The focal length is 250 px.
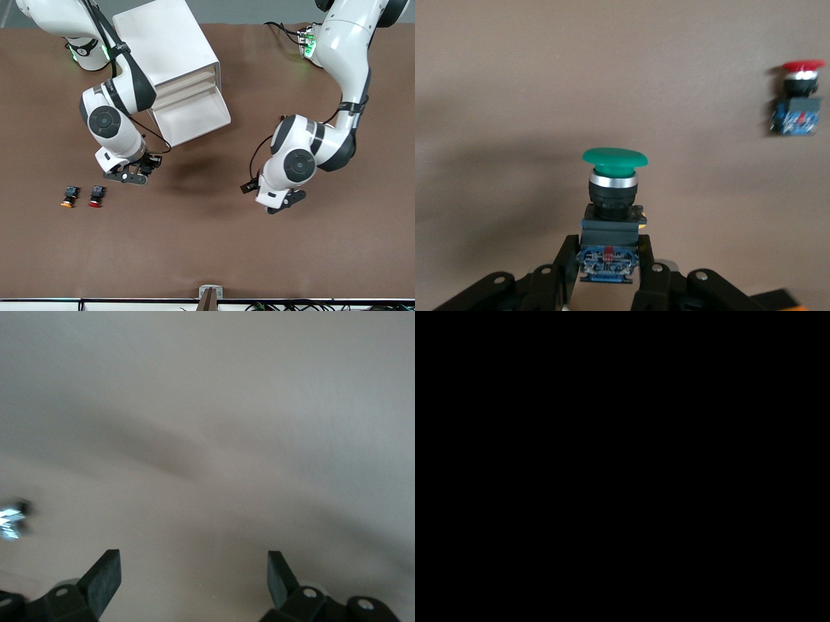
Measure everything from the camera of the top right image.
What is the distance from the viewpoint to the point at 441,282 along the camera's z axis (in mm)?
332

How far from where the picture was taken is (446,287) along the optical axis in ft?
1.092

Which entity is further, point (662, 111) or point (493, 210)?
point (493, 210)

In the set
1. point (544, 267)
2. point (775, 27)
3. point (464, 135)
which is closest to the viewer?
point (544, 267)

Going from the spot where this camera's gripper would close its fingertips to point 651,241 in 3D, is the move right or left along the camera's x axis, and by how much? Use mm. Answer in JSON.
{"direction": "right", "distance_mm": 46}

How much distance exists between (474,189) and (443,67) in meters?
0.146

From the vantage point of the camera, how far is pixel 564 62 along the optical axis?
0.284m

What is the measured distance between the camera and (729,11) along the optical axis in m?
0.273

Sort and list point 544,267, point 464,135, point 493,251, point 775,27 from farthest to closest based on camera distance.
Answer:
1. point 493,251
2. point 464,135
3. point 775,27
4. point 544,267

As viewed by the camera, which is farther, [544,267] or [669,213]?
[669,213]

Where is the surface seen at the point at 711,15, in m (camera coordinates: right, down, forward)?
(0.096, -0.156, 0.273)

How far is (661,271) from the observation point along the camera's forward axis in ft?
0.372

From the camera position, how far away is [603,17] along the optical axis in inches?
10.83

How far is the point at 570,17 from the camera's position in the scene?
27.5 centimetres

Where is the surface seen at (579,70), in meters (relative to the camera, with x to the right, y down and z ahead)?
(-0.050, -0.098, 0.285)

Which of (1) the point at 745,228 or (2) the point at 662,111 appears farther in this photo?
(1) the point at 745,228

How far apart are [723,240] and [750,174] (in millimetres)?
90

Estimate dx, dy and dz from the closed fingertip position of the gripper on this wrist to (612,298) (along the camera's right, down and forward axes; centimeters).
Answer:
(-0.4, 13.1, 17.0)

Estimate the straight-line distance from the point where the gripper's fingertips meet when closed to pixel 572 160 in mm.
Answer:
158

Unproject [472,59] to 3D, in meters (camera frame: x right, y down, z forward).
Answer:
(-0.172, -0.111, 0.283)

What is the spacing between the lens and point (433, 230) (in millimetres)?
319

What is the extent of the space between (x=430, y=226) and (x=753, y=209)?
0.410 m

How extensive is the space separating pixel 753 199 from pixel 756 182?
22 millimetres

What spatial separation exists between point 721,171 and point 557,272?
24.4 cm

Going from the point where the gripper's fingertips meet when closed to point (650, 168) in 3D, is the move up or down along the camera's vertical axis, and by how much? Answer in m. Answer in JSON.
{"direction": "up", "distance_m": 0.045}

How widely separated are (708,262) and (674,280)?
0.242m

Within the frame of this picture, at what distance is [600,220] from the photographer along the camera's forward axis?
143 mm
